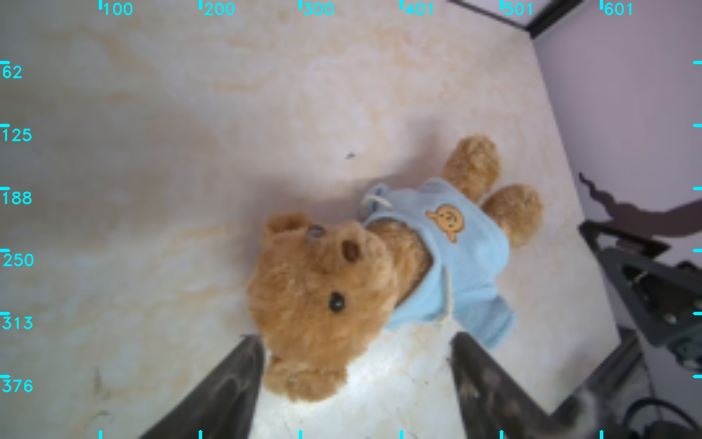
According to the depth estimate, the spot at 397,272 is 21.6 cm from the camera.
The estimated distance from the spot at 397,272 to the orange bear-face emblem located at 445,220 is 7.7 cm.
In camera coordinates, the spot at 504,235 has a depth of 25.6 cm.
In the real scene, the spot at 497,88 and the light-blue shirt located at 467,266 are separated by 42.7 cm, point to point.
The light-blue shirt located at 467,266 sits 23.2 cm from the camera.
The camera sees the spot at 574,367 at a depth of 43.9 cm.
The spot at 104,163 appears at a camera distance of 20.4 cm.
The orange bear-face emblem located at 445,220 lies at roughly 25.1 cm from the camera.
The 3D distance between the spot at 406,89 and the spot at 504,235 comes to 24.6 cm.
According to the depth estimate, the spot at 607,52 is 54.8 cm from the camera.
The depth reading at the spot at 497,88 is 49.8 cm.
